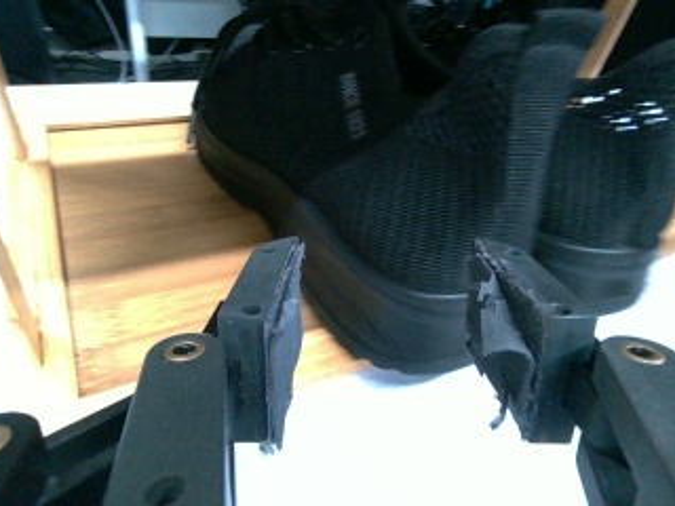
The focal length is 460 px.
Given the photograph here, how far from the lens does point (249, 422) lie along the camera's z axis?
0.08 meters

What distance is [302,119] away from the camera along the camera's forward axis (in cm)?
20.8

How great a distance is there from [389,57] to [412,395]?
5.46 inches

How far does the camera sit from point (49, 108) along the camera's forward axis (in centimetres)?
29.6

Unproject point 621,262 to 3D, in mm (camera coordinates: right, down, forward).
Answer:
(120, 4, 190)

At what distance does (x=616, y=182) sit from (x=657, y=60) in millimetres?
46

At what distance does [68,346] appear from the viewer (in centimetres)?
16.9

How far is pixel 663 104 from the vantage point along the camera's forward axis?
0.17m

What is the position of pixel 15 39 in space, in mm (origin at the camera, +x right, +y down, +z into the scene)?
(-824, -549, 1185)

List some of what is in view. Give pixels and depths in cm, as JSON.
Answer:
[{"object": "shoes", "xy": [408, 178], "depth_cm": 15.2}]

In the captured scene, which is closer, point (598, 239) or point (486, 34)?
point (486, 34)

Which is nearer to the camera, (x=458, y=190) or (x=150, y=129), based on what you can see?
(x=458, y=190)

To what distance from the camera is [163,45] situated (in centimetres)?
153.2

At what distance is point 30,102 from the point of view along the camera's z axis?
0.986 ft

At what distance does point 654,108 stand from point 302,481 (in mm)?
187

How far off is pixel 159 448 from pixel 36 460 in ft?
0.06

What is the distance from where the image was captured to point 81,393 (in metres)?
0.16

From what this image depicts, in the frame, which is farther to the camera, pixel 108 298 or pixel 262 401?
pixel 108 298
